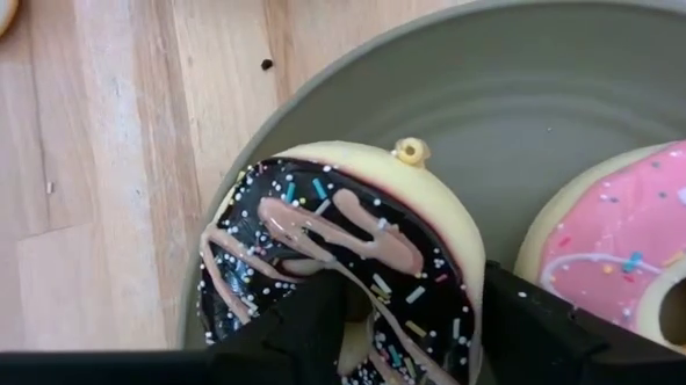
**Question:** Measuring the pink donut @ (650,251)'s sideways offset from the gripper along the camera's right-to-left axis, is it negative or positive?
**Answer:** negative

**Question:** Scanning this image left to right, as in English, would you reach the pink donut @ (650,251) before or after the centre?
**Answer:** after

